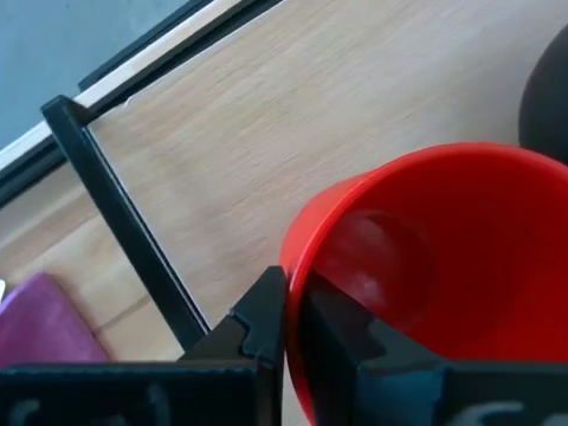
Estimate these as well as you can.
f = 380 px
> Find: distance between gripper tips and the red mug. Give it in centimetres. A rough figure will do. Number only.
7
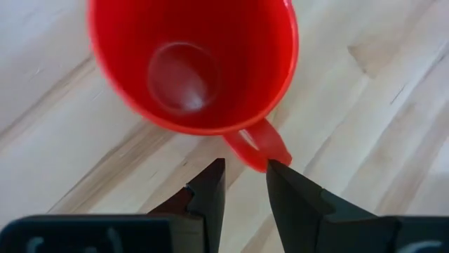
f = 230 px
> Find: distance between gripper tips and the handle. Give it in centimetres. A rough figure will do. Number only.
2
